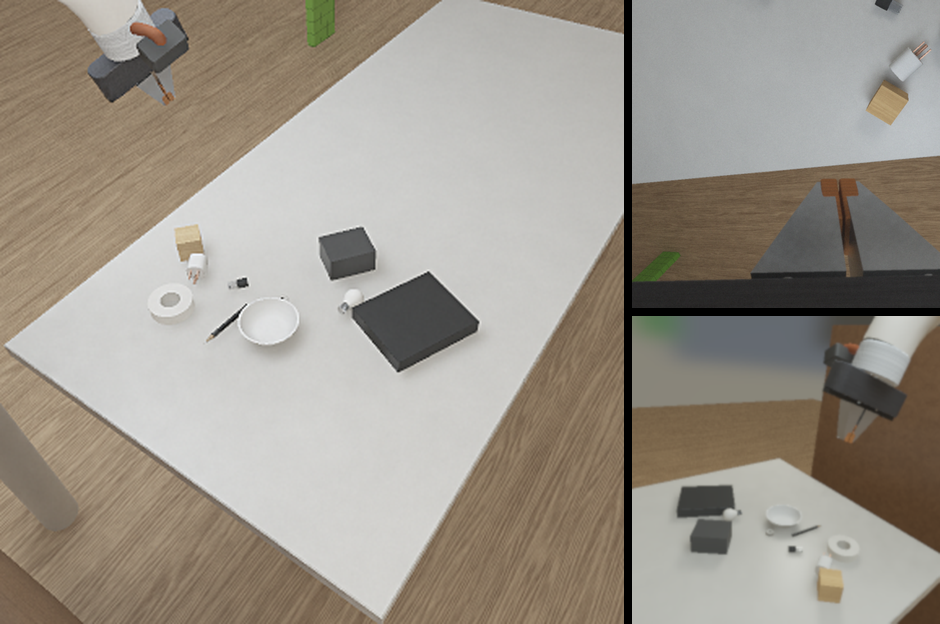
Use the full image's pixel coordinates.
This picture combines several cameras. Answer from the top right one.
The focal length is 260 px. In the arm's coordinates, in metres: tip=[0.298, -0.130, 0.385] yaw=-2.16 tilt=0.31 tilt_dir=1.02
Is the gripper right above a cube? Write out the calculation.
Cube: at (887, 103)
Where the gripper would land: (883, 80)
Offset right in the picture ≈ 0.011 m
Offset up in the picture ≈ -0.022 m
Picture right, in the arm's axes = (cos(yaw), sin(yaw)) = (cos(-2.16), sin(-2.16)) = (-0.556, -0.831)
Picture up, in the arm's axes = (-sin(yaw), cos(yaw)) = (0.831, -0.556)
Move = offset right × picture right + offset up × picture up = 0.011 × (-0.556, -0.831) + (-0.022) × (0.831, -0.556) = (-0.024, 0.003) m
Target = tip + move = (0.298, -0.130) + (-0.024, 0.003) = (0.274, -0.127) m
Distance to move = √((-0.024)² + 0.003²) = 0.024 m
Lined up (within 0.02 m)? 0.024 ≥ 0.02, so no
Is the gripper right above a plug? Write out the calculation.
Plug: at (889, 6)
Where the gripper would land: (883, 80)
Offset right in the picture ≈ -0.002 m
Offset up in the picture ≈ 0.093 m
Picture right, in the arm's axes = (cos(yaw), sin(yaw)) = (cos(-2.16), sin(-2.16)) = (-0.556, -0.831)
Picture up, in the arm's axes = (-sin(yaw), cos(yaw)) = (0.831, -0.556)
Move = offset right × picture right + offset up × picture up = -0.002 × (-0.556, -0.831) + 0.093 × (0.831, -0.556) = (0.078, -0.050) m
Target = tip + move = (0.298, -0.130) + (0.078, -0.050) = (0.376, -0.180) m
Distance to move = √(0.078² + (-0.050)²) = 0.093 m
Lined up (within 0.02 m)? 0.093 ≥ 0.02, so no
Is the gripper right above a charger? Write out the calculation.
Charger: at (908, 62)
Where the gripper would land: (883, 80)
Offset right in the picture ≈ 0.030 m
Offset up in the picture ≈ 0.029 m
Picture right, in the arm's axes = (cos(yaw), sin(yaw)) = (cos(-2.16), sin(-2.16)) = (-0.556, -0.831)
Picture up, in the arm's axes = (-sin(yaw), cos(yaw)) = (0.831, -0.556)
Move = offset right × picture right + offset up × picture up = 0.030 × (-0.556, -0.831) + 0.029 × (0.831, -0.556) = (0.007, -0.041) m
Target = tip + move = (0.298, -0.130) + (0.007, -0.041) = (0.305, -0.171) m
Distance to move = √(0.007² + (-0.041)²) = 0.042 m
Lined up (within 0.02 m)? 0.042 ≥ 0.02, so no
